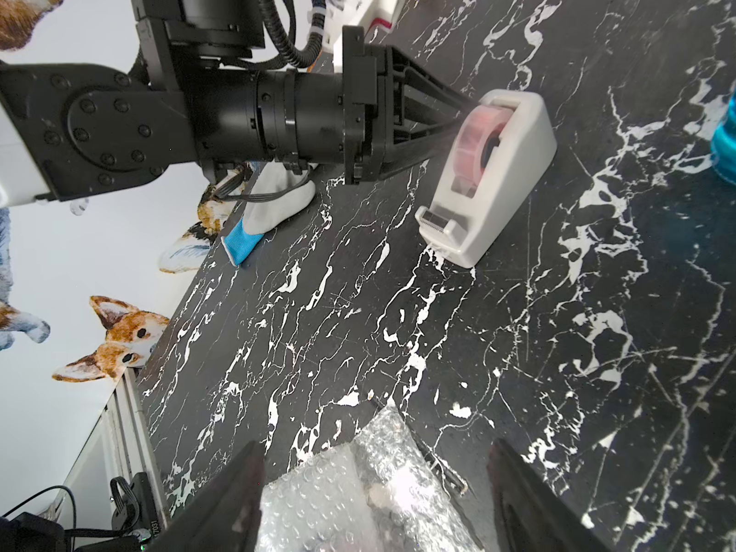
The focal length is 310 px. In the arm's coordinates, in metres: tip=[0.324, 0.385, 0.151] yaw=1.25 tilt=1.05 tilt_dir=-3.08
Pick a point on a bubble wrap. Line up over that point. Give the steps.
Bubble wrap: pixel (363, 499)
Spot straight below the gripper: (497, 451)
Error right in the picture ≈ -0.097 m
Error up in the picture ≈ -0.029 m
Picture right, in the arm's axes = (cos(yaw), sin(yaw)) = (cos(1.25), sin(1.25)) = (0.315, 0.949)
Picture up, in the arm's axes = (-sin(yaw), cos(yaw)) = (-0.949, 0.315)
Move = error right × picture right + error up × picture up = -0.097 × (0.315, 0.949) + (-0.029) × (-0.949, 0.315) = (-0.003, -0.101) m
Target = tip + move = (0.324, 0.385) + (-0.003, -0.101) = (0.321, 0.284) m
Length of the move = √((-0.003)² + (-0.101)²) = 0.101 m
Lined up before the move (within 0.02 m)? 0.101 ≥ 0.02, so no
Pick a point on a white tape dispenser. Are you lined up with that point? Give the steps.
White tape dispenser: pixel (501, 156)
Spot straight below the gripper: (497, 451)
Error right in the picture ≈ 0.045 m
Error up in the picture ≈ 0.160 m
Picture right, in the arm's axes = (cos(yaw), sin(yaw)) = (cos(1.25), sin(1.25)) = (0.315, 0.949)
Picture up, in the arm's axes = (-sin(yaw), cos(yaw)) = (-0.949, 0.315)
Move = error right × picture right + error up × picture up = 0.045 × (0.315, 0.949) + 0.160 × (-0.949, 0.315) = (-0.138, 0.093) m
Target = tip + move = (0.324, 0.385) + (-0.138, 0.093) = (0.186, 0.478) m
Length of the move = √((-0.138)² + 0.093²) = 0.166 m
Lined up (within 0.02 m)? 0.166 ≥ 0.02, so no
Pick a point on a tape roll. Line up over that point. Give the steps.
Tape roll: pixel (486, 121)
Spot straight below the gripper: (497, 451)
Error right in the picture ≈ 0.042 m, ignoring height (the point only appears left of the landing spot because of the viewpoint)
Error up in the picture ≈ 0.182 m
Picture right, in the arm's axes = (cos(yaw), sin(yaw)) = (cos(1.25), sin(1.25)) = (0.315, 0.949)
Picture up, in the arm's axes = (-sin(yaw), cos(yaw)) = (-0.949, 0.315)
Move = error right × picture right + error up × picture up = 0.042 × (0.315, 0.949) + 0.182 × (-0.949, 0.315) = (-0.159, 0.097) m
Target = tip + move = (0.324, 0.385) + (-0.159, 0.097) = (0.165, 0.482) m
Length of the move = √((-0.159)² + 0.097²) = 0.186 m
Lined up before the move (within 0.02 m)? 0.186 ≥ 0.02, so no
